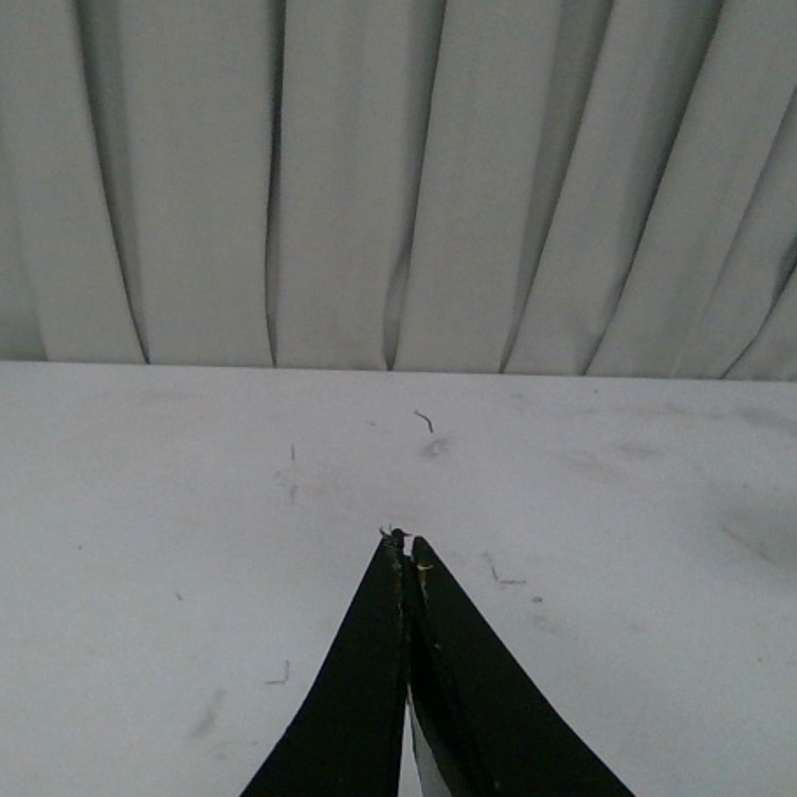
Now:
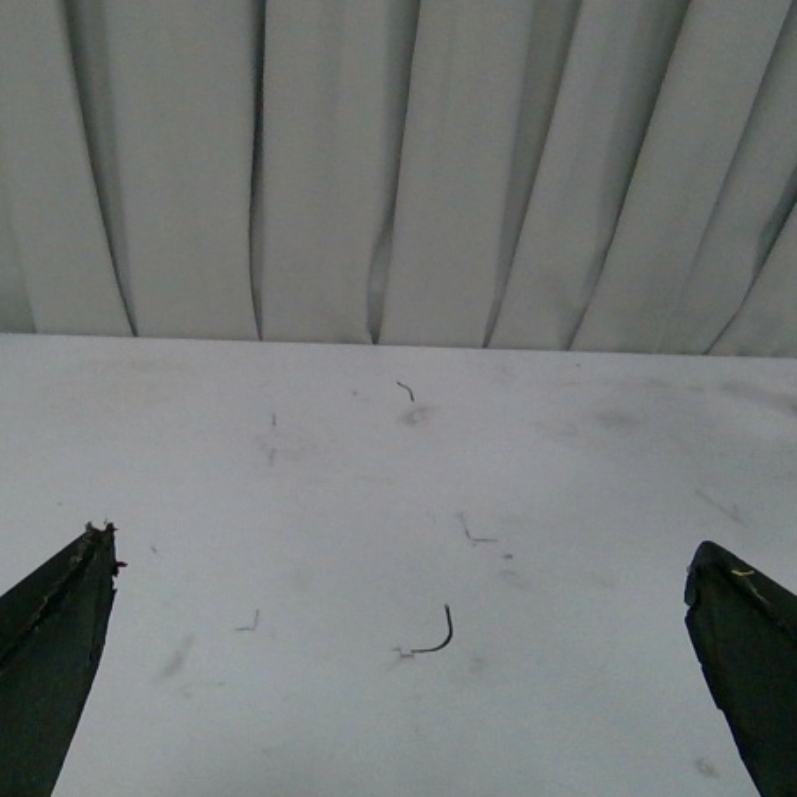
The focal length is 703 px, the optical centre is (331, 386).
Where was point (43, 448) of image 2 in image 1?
[59, 485]
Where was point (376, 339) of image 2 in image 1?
[392, 366]
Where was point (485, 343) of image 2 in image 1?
[502, 368]
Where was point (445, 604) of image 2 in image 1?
hidden
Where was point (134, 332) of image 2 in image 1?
[146, 360]
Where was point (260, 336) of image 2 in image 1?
[275, 363]
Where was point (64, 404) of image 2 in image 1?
[78, 437]
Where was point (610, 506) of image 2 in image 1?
[636, 544]
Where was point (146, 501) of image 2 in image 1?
[168, 542]
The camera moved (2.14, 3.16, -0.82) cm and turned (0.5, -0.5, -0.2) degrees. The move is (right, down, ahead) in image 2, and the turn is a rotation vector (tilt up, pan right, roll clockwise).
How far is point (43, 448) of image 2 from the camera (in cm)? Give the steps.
In image 1: (59, 485)
Lens distortion: small
Without the rotation = (59, 485) rotated by (-0.5, 0.5, 0.2) degrees = (65, 490)
Parallax in y = 490 − 448 = 42 px
Pixels from centre = 490 − 386 = 104 px
Depth = (focal length × move down − pixels from centre × move ahead) / parallax = (703 × 3.16 − 104 × (-0.82)) / 42 = (2221.48 − (-85.28)) / 42 = 2306.76 / 42 = 54.9 cm
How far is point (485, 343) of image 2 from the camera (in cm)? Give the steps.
In image 1: (502, 368)
Lens distortion: small
Without the rotation = (502, 368) rotated by (-0.5, 0.5, 0.2) degrees = (509, 375)
Parallax in y = 375 − 343 = 32 px
Pixels from centre = 375 − 386 = -11 px
Depth = (focal length × move down − pixels from centre × move ahead) / parallax = (703 × 3.16 − (-11) × (-0.82)) / 32 = (2221.48 − 9.02) / 32 = 2212.46 / 32 = 69.1 cm
